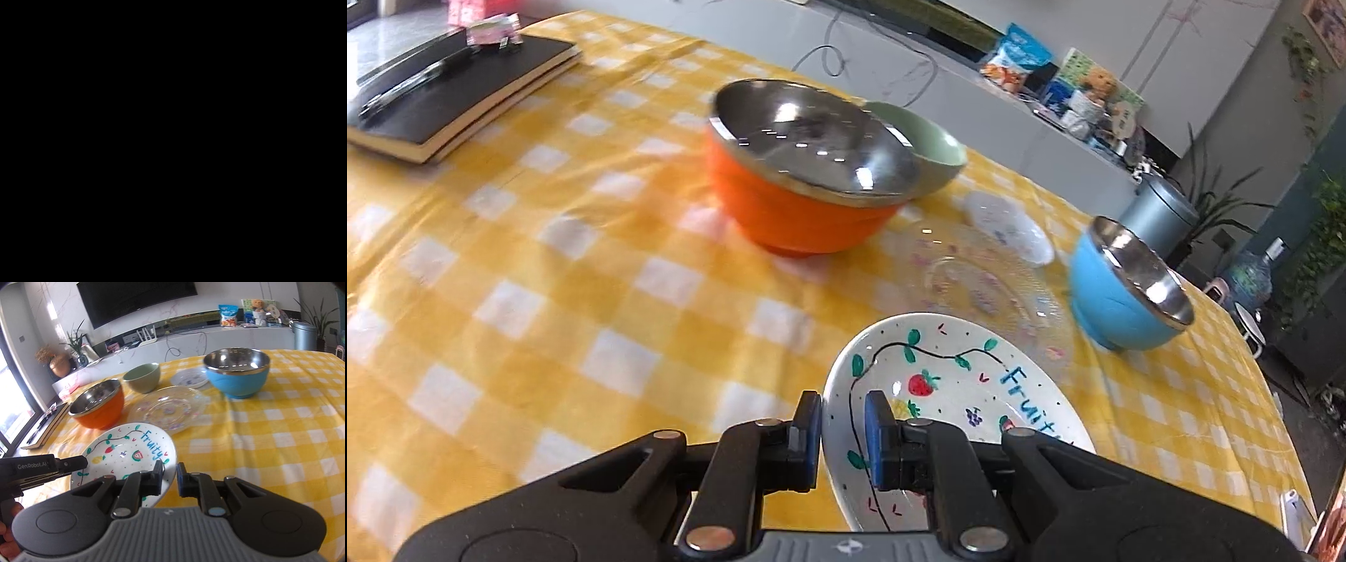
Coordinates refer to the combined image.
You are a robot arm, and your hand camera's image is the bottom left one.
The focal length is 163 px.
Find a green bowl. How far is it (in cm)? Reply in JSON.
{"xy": [143, 377], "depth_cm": 34.3}
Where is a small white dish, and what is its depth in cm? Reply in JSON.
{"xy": [189, 379], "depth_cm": 37.8}
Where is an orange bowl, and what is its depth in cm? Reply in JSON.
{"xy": [99, 409], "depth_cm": 26.8}
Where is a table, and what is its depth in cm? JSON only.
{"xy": [269, 437], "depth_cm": 19.7}
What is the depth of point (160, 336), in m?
1.503
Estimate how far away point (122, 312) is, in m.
1.326
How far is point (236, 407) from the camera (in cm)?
26.3
